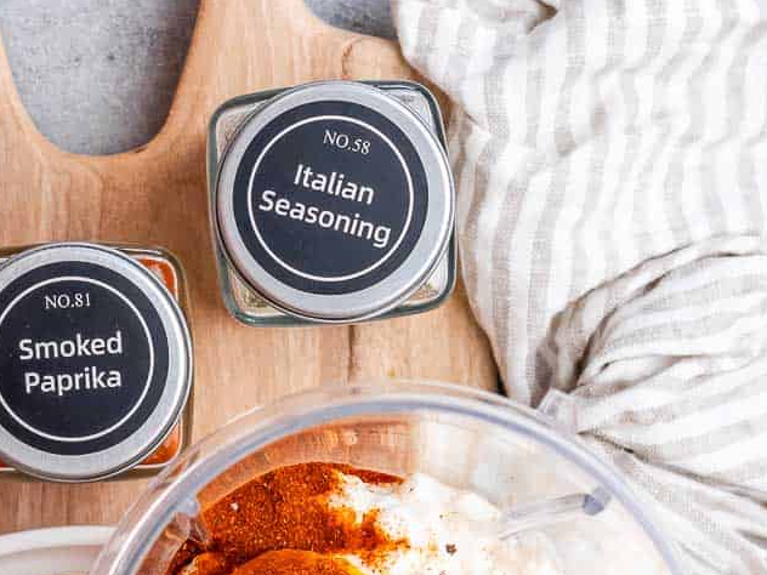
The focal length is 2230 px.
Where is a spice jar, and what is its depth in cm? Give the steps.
Position in the image: (331, 201)
Endpoints: (211, 208), (455, 198)
Span in the image = √((455 − 211)² + (208 − 198)²) = 244 px
True span ≈ 4.7 cm
Depth = focal length × true span / span in the image = 2230 × 4.7 / 244 = 43.0 cm
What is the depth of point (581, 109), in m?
0.464
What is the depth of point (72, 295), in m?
0.424
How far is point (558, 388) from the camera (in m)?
0.471
